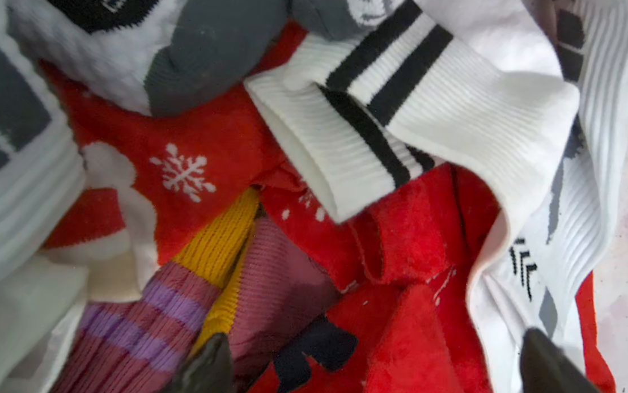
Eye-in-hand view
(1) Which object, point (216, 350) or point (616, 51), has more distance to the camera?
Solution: point (616, 51)
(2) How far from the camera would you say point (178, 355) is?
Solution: 18.7 centimeters
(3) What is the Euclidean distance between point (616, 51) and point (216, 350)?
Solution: 18.6 centimeters
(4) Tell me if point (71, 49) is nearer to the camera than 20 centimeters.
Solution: yes
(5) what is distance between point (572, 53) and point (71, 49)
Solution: 21.1 centimeters
